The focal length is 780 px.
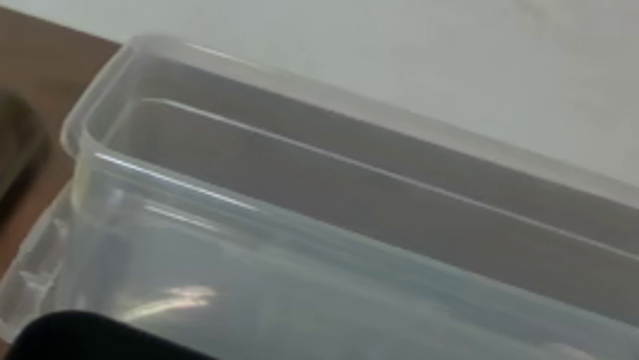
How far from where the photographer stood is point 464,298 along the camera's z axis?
0.950 feet

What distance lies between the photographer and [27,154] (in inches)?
15.69

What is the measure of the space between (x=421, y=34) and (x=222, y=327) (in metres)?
0.349

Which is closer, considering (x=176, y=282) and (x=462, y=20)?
(x=176, y=282)

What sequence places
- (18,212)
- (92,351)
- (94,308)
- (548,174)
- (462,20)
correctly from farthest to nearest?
(462,20) → (548,174) → (18,212) → (94,308) → (92,351)

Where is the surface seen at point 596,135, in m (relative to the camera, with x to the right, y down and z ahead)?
(0.200, -0.034, 0.622)

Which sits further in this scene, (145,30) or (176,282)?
(145,30)

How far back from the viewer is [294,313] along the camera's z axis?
291 mm

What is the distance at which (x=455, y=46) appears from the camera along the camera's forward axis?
0.590 m

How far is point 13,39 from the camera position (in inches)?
21.15

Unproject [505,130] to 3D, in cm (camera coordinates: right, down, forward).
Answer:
(13.6, -3.8, 62.2)

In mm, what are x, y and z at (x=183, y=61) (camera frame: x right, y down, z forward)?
(-65, -56, 363)

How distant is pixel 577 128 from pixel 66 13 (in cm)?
39.6

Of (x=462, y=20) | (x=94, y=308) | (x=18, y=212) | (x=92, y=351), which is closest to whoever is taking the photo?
(x=92, y=351)

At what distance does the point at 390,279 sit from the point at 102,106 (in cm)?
12.9

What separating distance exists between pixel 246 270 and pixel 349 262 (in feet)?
0.121

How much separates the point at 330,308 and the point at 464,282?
4.7 cm

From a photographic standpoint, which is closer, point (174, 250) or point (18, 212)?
point (174, 250)

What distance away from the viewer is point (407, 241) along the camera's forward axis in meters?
0.415

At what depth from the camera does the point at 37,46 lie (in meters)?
0.539

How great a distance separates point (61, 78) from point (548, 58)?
346 millimetres

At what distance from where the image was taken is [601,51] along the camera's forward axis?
590 millimetres

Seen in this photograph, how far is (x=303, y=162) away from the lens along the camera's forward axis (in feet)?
1.294
